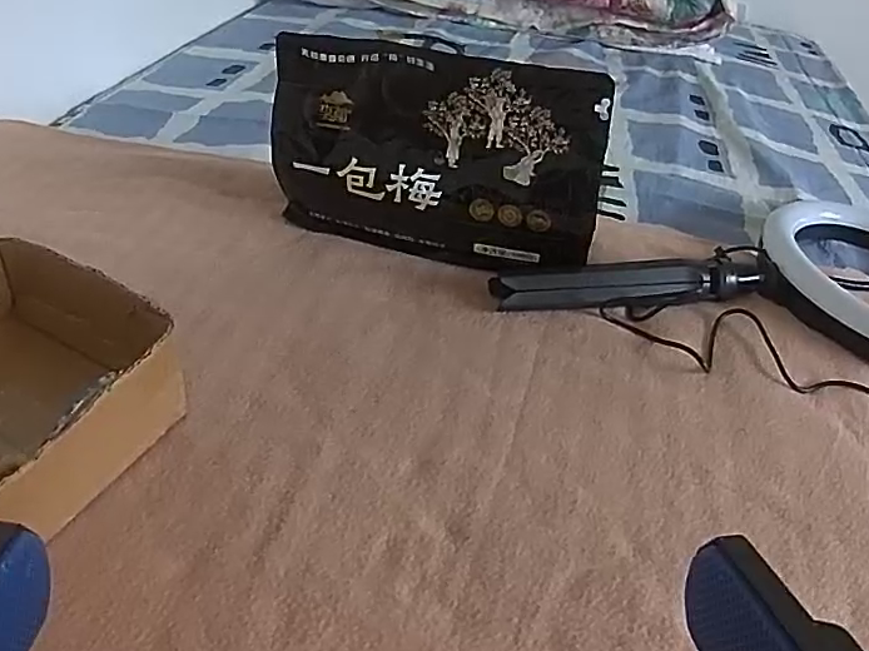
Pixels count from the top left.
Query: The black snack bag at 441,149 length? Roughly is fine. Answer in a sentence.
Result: My estimate is 0.24 meters.
